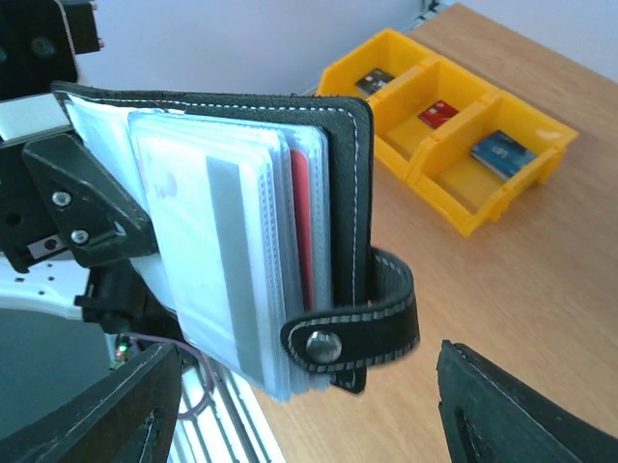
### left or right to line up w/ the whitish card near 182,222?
left

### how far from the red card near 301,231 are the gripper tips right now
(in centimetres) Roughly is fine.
4

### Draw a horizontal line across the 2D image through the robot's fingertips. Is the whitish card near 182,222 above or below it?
Above.

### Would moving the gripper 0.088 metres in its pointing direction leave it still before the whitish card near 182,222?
No.

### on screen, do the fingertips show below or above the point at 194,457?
Above.

